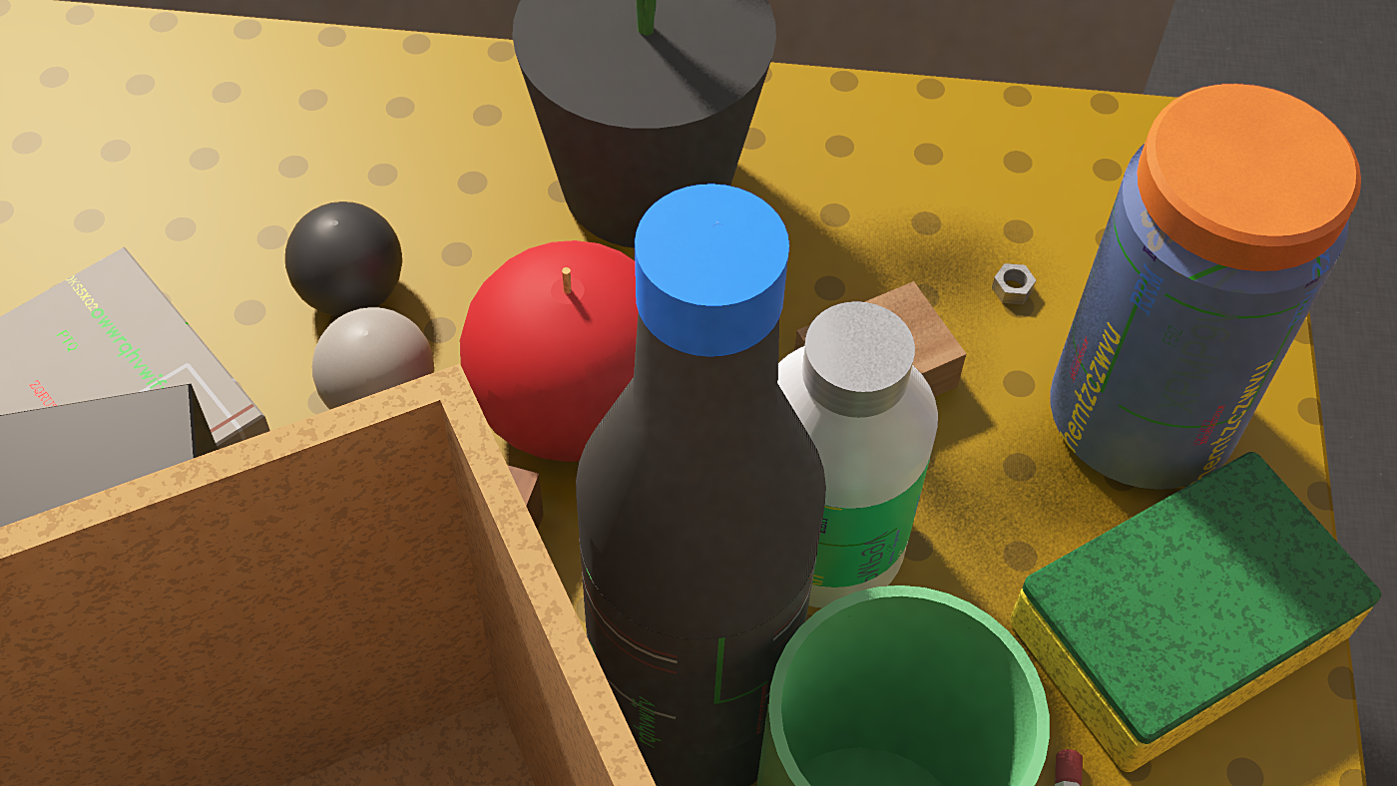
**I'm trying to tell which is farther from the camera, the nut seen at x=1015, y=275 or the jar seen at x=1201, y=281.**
the nut

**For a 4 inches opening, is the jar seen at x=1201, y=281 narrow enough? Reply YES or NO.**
YES

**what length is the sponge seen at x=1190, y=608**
3.8 inches

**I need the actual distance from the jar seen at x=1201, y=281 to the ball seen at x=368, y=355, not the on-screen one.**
10.1 inches

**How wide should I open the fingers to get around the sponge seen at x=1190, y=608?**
2.5 inches

